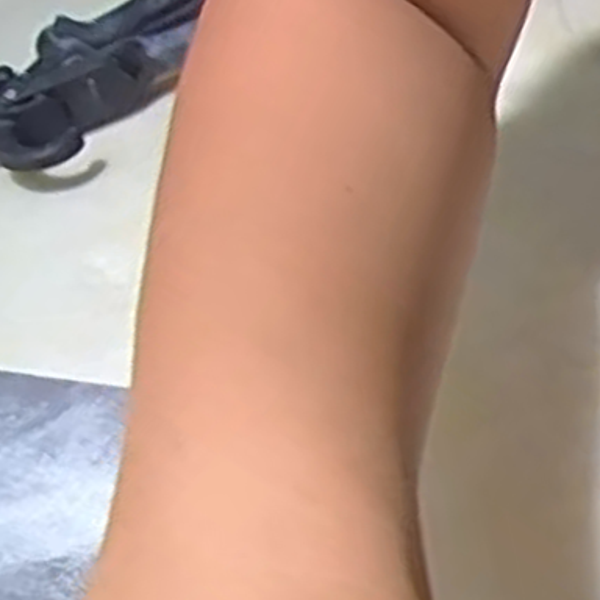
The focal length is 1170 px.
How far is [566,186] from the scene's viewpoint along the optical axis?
374 millimetres

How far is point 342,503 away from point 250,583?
1.7cm

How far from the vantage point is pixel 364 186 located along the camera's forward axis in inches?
8.51

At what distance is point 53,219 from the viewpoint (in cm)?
41.7

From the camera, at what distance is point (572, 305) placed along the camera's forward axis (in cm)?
34.4

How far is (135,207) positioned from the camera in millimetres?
408

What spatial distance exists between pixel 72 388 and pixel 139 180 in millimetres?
126

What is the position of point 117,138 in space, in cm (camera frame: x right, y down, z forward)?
(-7.0, -6.2, 44.4)

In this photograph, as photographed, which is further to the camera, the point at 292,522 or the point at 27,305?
the point at 27,305

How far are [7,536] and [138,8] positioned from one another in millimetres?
252

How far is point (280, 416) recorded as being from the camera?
0.548 feet

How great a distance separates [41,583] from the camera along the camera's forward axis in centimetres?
27.9

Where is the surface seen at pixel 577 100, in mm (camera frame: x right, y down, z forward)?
(94, -68, 402)

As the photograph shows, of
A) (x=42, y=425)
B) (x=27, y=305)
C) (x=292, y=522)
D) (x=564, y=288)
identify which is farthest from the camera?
(x=27, y=305)

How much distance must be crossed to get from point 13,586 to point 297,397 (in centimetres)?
14.1

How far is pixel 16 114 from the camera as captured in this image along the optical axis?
0.431m

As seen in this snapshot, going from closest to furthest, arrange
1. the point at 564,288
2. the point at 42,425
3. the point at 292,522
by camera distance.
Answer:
the point at 292,522 → the point at 42,425 → the point at 564,288

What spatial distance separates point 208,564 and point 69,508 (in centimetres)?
15.0

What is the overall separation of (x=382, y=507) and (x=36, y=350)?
0.749 ft

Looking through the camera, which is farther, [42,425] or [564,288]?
[564,288]

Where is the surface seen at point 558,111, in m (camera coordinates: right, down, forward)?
(0.087, -0.064, 0.398)

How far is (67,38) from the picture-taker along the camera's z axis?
45.2cm
